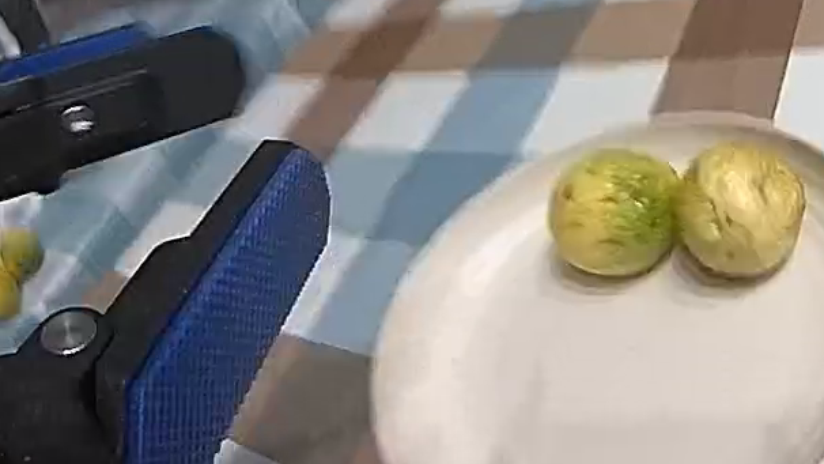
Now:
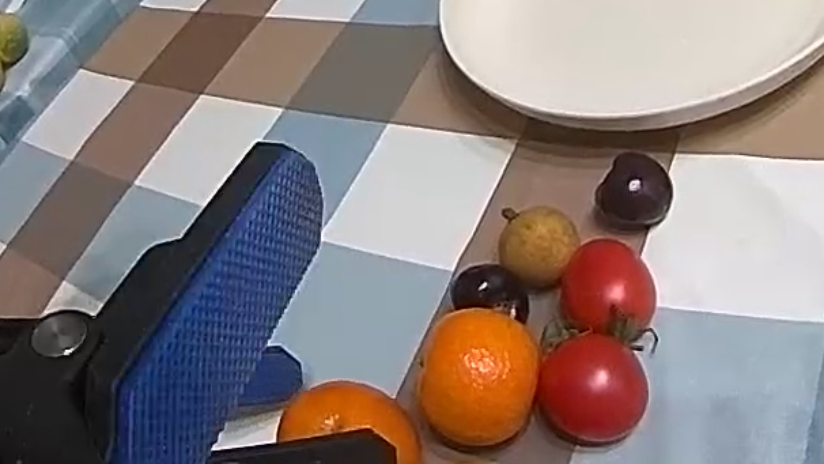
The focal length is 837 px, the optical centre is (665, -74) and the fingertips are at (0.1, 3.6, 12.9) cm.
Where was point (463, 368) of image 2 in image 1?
out of view
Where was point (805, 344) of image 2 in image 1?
out of view
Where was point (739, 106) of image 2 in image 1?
out of view
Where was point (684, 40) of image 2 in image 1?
[650, 433]
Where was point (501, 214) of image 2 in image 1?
out of view
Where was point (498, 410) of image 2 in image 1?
out of view
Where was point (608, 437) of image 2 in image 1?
out of view
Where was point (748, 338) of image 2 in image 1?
out of view
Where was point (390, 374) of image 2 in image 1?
out of view
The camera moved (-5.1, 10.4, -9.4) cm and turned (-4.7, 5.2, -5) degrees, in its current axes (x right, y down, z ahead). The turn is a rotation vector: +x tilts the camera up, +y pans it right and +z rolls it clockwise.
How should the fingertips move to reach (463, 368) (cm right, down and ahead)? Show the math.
Same point in image 1: out of view, so can't triangulate
Depth ~ 21.3 cm
Right of the camera ~ -5.8 cm
Down from the camera ~ 12.8 cm
From the fingertips = (right, down, depth) - fingertips = (-5.8, 12.8, 21.3) - (0.1, 3.6, 12.9) = (-5.9, 9.2, 8.4) cm
Between the fingers? no
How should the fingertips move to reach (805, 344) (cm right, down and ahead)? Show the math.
Same point in image 1: out of view, so can't triangulate
Depth ~ 23.4 cm
Right of the camera ~ 4.4 cm
Down from the camera ~ 13.0 cm
From the fingertips = (right, down, depth) - fingertips = (4.4, 13.0, 23.4) - (0.1, 3.6, 12.9) = (4.3, 9.4, 10.5) cm
Between the fingers? no
